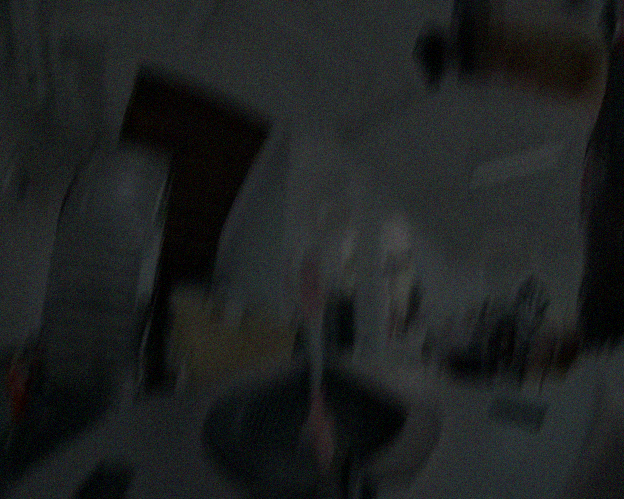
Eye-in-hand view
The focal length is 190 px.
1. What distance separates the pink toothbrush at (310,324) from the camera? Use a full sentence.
The pink toothbrush at (310,324) lies at roughly 0.10 metres from the camera.
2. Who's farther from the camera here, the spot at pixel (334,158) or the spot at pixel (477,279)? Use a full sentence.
From the camera's viewpoint, the farther of the spot at pixel (334,158) and the spot at pixel (477,279) is the spot at pixel (477,279).
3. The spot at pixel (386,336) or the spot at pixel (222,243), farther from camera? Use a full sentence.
Measured from the camera, the farther of the spot at pixel (386,336) and the spot at pixel (222,243) is the spot at pixel (222,243).
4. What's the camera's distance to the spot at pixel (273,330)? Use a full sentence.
The spot at pixel (273,330) is at a depth of 0.84 metres.
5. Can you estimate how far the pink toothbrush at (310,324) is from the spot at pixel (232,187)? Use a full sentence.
The estimated distance from the pink toothbrush at (310,324) to the spot at pixel (232,187) is 2.10 metres.
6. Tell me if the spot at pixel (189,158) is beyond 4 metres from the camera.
No
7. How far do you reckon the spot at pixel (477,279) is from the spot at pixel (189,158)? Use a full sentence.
As the crow flies, the spot at pixel (477,279) to the spot at pixel (189,158) is 6.77 metres.
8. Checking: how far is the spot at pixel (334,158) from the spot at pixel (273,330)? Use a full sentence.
Measured point to point, the spot at pixel (334,158) and the spot at pixel (273,330) are 1.73 metres apart.
